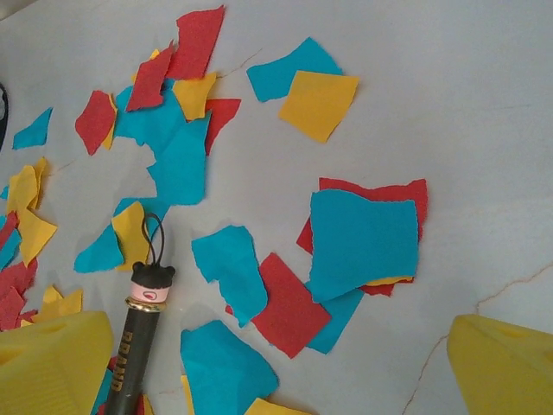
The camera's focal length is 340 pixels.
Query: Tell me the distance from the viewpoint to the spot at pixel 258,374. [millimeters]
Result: Depth: 213 mm.
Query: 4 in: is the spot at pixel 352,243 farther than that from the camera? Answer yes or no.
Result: yes
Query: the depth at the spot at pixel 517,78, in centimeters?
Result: Maybe 19.3 cm.
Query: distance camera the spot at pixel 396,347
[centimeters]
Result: The spot at pixel 396,347 sits about 18.5 cm away.
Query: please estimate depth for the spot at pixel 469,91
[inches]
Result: 8.0 in.
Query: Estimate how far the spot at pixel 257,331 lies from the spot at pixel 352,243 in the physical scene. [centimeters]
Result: Roughly 8.6 cm.
